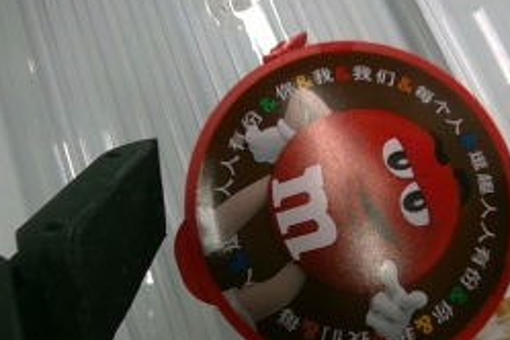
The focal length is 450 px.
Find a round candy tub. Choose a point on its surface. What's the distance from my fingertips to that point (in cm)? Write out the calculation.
Where the fingertips would meet: at (329, 160), depth ≈ 11.2 cm
Round candy tub: at (353, 205), depth ≈ 7.8 cm
Forward = object depth - fingertip depth = 7.8 - 11.2 = -3.4 cm
Right of the fingertips ≈ 0.2 cm
Down from the fingertips ≈ 0.6 cm
Distance = √(forward² + right² + down²) = √((-3.4)² + 0.2² + 0.6²) = 3.5 cm
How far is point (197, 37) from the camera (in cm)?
17.6
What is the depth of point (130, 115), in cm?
16.6
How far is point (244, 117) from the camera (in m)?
0.079
